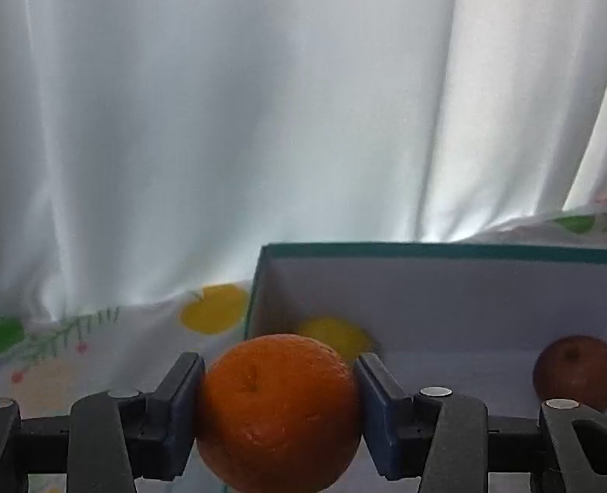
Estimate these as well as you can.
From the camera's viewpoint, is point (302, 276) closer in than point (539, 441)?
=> no
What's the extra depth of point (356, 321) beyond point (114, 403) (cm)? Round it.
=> Around 33 centimeters deeper.
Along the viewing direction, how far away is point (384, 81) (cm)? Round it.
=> It's 42 centimeters away.
